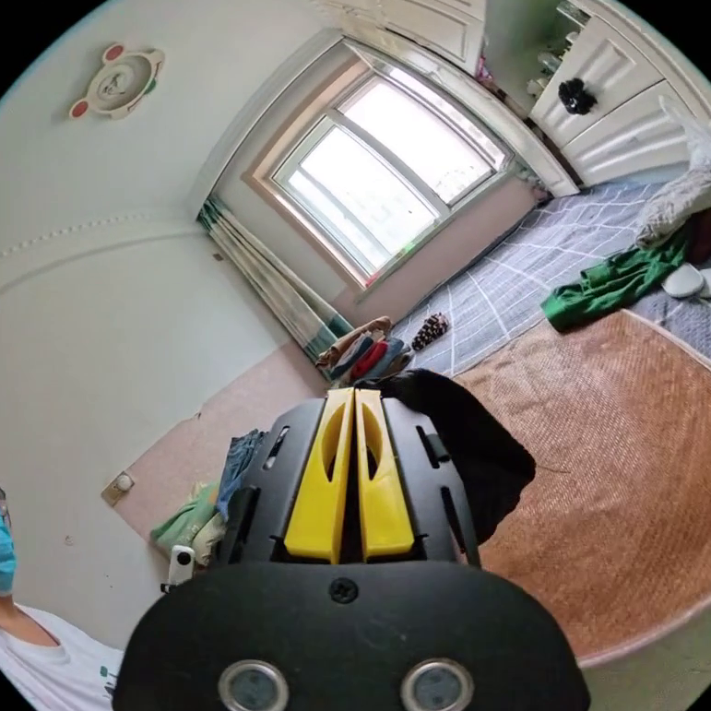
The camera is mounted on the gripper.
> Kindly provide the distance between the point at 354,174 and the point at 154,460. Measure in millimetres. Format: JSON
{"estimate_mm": 3848}
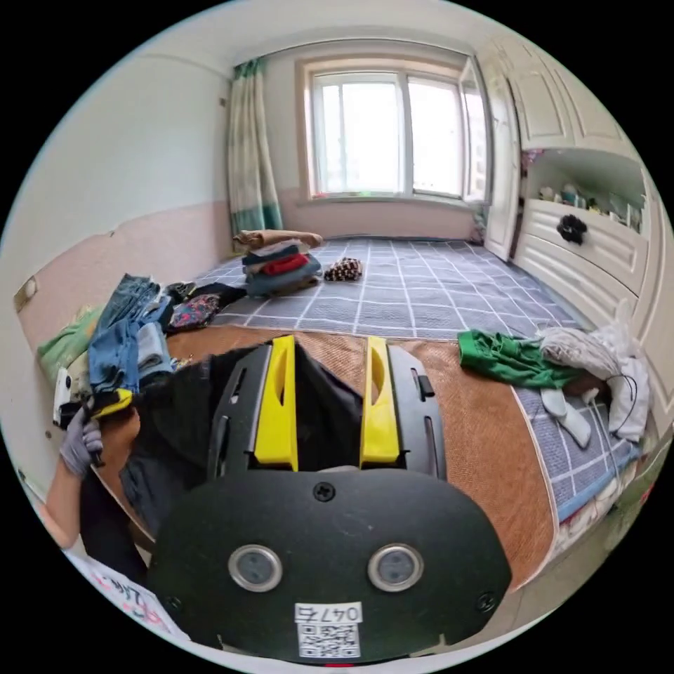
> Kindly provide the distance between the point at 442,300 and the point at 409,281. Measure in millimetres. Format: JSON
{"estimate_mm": 315}
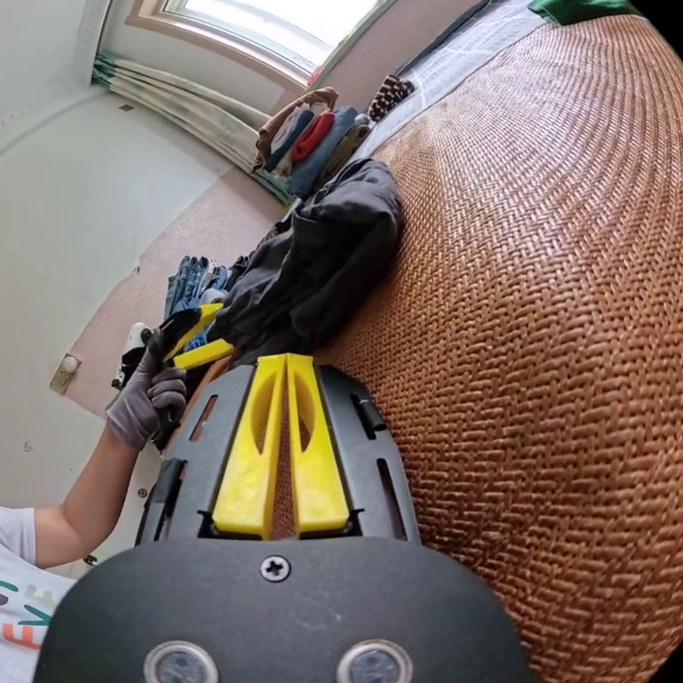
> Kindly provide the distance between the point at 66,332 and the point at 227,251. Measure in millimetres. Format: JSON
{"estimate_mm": 1530}
